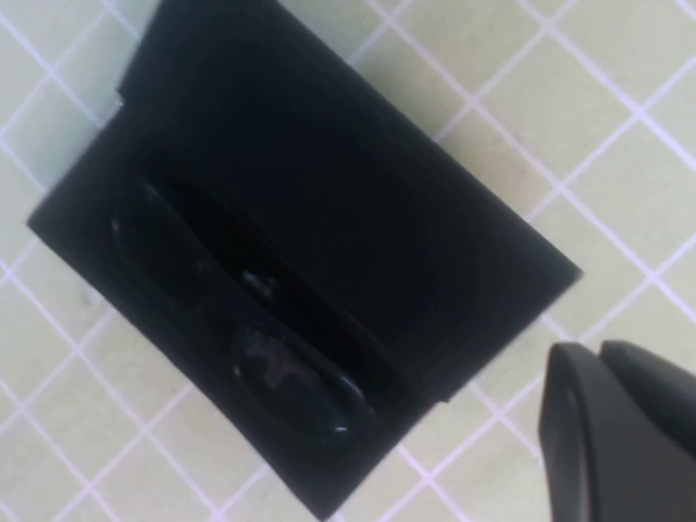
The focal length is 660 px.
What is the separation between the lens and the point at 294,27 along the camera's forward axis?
23.0cm

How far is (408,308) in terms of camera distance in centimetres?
22.7

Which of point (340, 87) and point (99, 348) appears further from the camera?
point (99, 348)

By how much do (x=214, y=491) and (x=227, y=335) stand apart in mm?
85

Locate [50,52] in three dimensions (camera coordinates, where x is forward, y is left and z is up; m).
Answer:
(0.296, 0.131, 0.099)

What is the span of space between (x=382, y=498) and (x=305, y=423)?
6.6 centimetres

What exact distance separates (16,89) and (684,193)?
289 millimetres

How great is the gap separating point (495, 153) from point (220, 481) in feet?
0.612

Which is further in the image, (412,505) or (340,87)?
(412,505)

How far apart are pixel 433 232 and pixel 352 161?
37mm

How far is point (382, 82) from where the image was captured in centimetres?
28.8

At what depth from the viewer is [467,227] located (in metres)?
0.217

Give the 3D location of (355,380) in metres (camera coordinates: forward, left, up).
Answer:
(0.244, -0.003, -0.039)

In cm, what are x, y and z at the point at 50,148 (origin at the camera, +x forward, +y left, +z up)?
(29.8, 13.2, 5.7)

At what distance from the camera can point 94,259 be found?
259 mm

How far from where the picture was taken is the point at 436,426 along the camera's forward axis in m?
0.284

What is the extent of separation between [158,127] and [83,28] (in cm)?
8.0

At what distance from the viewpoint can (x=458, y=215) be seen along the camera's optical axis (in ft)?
0.715

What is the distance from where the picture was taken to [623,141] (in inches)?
10.52

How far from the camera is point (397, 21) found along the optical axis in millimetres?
286
